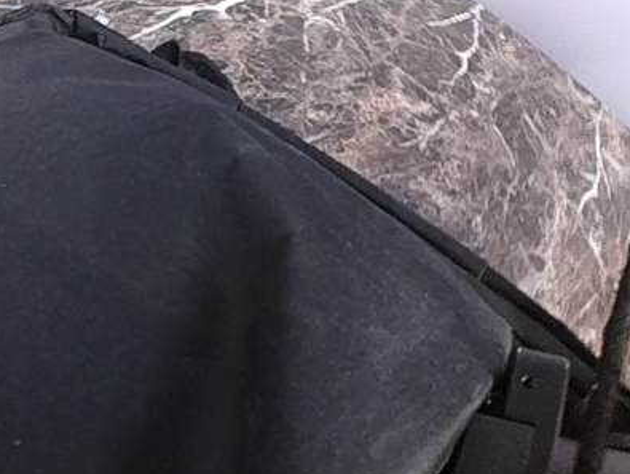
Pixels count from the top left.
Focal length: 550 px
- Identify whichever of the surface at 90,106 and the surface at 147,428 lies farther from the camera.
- The surface at 90,106 is the more distant one.
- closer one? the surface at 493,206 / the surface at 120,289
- The surface at 120,289, I think.
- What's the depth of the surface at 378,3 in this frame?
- Approximately 19.5 inches.
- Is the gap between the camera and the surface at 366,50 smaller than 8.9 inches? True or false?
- false
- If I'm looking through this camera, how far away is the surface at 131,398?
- Roughly 5.2 inches.
